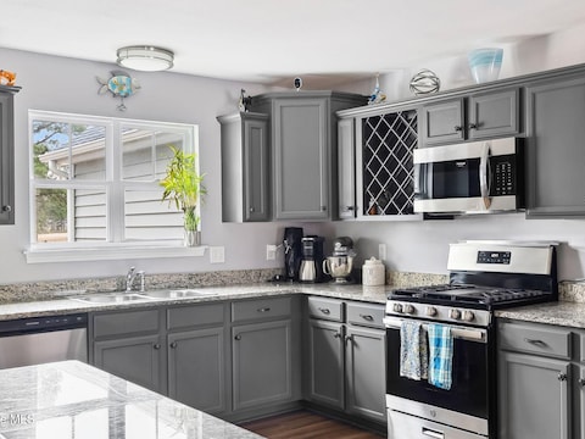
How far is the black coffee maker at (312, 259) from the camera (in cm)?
513.9
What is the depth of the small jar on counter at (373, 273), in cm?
483.6
